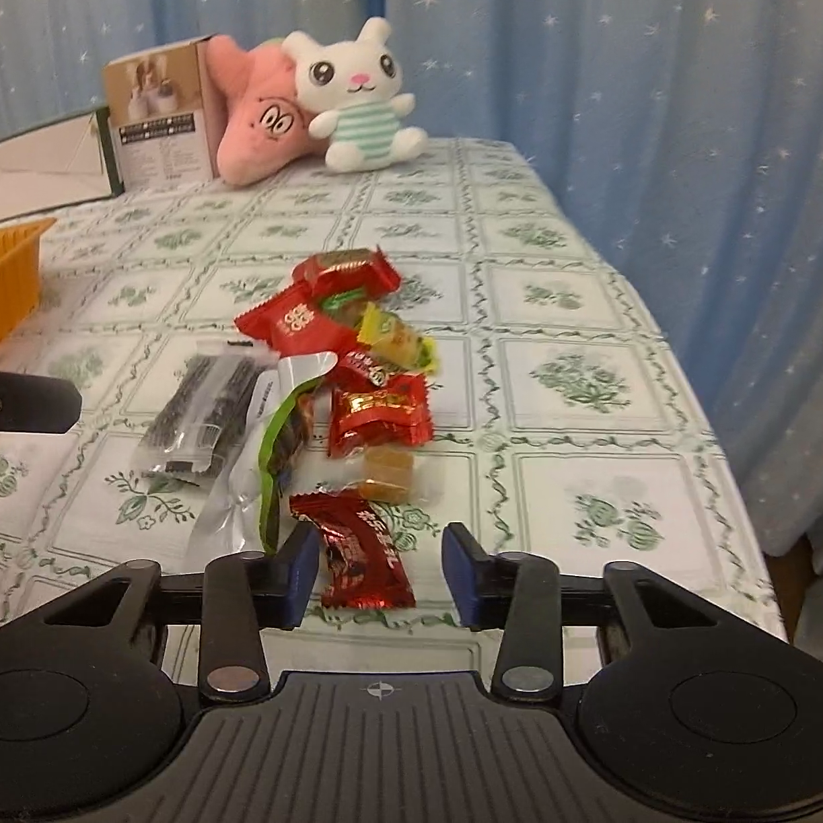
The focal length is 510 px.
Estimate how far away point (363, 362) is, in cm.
24.3
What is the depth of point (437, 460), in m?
0.221
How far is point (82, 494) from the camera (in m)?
0.211
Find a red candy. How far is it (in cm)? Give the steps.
Position in the image: (361, 554)
Endpoints: (331, 491), (371, 611)
Span in the image = sqrt((371 - 331)^2 + (611 - 491)^2) = 126 px
Real span: about 4.7 cm
Distance = focal length * real span / span in the image = 510 * 4.7 / 126 = 19.0 cm
